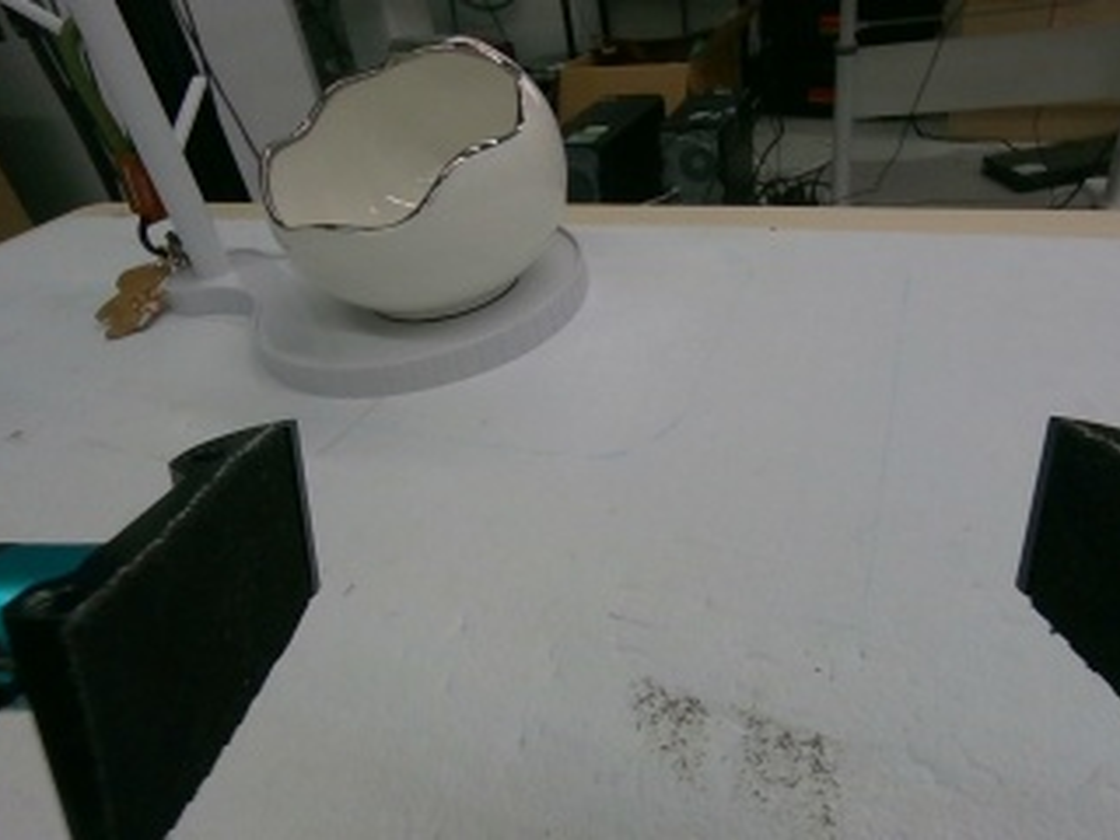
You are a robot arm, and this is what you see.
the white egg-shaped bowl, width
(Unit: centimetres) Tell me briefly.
Just about 12.3 centimetres.
